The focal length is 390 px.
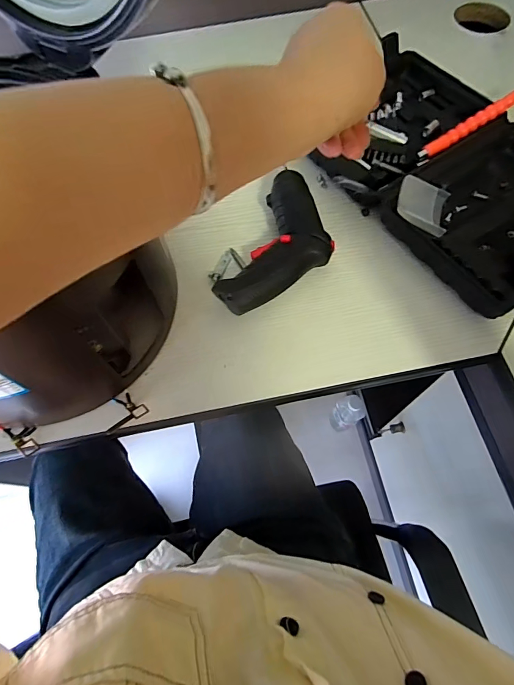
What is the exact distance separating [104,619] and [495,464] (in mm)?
449

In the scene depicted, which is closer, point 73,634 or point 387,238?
point 73,634

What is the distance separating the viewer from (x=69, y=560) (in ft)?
1.626

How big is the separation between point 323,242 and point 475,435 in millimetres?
320

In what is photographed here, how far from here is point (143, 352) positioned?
0.361m

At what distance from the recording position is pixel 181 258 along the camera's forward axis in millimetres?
416

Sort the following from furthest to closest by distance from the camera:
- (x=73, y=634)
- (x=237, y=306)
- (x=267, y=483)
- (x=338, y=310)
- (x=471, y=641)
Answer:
1. (x=267, y=483)
2. (x=338, y=310)
3. (x=237, y=306)
4. (x=471, y=641)
5. (x=73, y=634)

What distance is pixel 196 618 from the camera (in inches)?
8.45

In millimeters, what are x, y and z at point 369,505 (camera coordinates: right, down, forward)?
(295, 428, 1020)

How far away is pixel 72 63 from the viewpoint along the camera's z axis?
0.961 feet

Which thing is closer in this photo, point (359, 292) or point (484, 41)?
point (359, 292)

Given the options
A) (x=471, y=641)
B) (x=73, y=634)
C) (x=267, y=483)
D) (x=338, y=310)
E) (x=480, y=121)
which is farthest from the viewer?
(x=267, y=483)

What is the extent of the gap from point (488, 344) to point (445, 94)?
0.338 metres

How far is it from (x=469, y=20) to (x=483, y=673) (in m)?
0.798

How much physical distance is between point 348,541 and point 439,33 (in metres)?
0.758

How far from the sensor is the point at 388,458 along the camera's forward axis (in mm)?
875

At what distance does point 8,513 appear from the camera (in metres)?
1.122

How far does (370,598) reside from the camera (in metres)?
0.261

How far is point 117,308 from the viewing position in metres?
0.338

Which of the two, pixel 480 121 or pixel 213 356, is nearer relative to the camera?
pixel 213 356

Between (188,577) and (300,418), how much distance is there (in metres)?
0.859

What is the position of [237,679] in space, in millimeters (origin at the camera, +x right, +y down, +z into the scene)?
(-10, 167, 194)

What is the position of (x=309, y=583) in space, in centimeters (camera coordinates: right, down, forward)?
(3.7, 16.9, 27.3)
